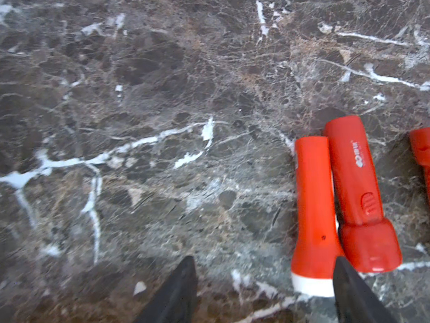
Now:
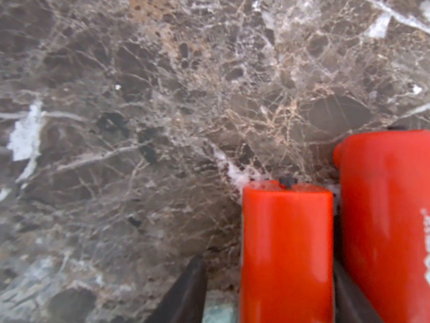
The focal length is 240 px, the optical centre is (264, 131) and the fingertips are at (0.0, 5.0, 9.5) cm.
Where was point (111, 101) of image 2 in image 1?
[238, 115]
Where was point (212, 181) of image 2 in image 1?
[279, 146]
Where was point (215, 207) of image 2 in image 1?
[281, 156]
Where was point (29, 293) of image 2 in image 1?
[211, 192]
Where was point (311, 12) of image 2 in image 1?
[315, 73]
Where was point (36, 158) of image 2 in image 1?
[211, 139]
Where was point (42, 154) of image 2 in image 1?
[213, 137]
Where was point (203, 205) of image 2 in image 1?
[276, 155]
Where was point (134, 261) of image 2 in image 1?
[250, 179]
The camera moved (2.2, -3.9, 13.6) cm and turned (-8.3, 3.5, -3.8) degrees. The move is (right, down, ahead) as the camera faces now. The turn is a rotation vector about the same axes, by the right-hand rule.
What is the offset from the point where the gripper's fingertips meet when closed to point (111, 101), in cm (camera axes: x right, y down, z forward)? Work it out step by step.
Match in image 1: (238, 115)
Lens distortion: small
Without the rotation = (238, 115) rotated by (8.3, -3.5, 3.8) degrees = (225, 77)
Disparity in x = 225 − 111 = 114 px
Pixels from centre = 225 − 264 = -39 px
Depth = (focal length × move right − pixels from centre × move ahead) ÷ disparity = (240 × 2.2 − (-39) × 13.6) ÷ 114 = (528 − (-530.4)) ÷ 114 = 1058.4 ÷ 114 = 9.3 cm
Right of the camera = (x − centre x) × depth ÷ focal length = (111 − 264) × 9.3 ÷ 240 = -5.9 cm
Down from the camera = (y − centre y) × depth ÷ focal length = (101 − 131) × 9.3 ÷ 240 = -1.2 cm
From the fingertips = (right, down, depth) − fingertips = (-5.9, -1.2, 9.3) − (0.0, 5.0, 9.5) = (-5.9, -6.2, -0.2) cm
Between the fingers? no
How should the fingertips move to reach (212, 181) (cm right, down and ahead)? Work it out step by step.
Match in image 1: (279, 146)
Lens distortion: small
Without the rotation = (279, 146) rotated by (8.3, -3.5, 3.8) degrees = (264, 112)
Disparity in y = 112 − 181 = -69 px
Pixels from centre = 112 − 131 = -19 px
Depth = (focal length × move down − pixels from centre × move ahead) ÷ disparity = (240 × (-3.9) − (-19) × 13.6) ÷ (-69) = (-936 − (-258.4)) ÷ (-69) = -677.6 ÷ (-69) = 9.8 cm
Right of the camera ≈ -2.1 cm
Down from the camera ≈ 1.9 cm
From the fingertips = (right, down, depth) − fingertips = (-2.1, 1.9, 9.8) − (0.0, 5.0, 9.5) = (-2.1, -3.1, 0.3) cm
Between the fingers? no
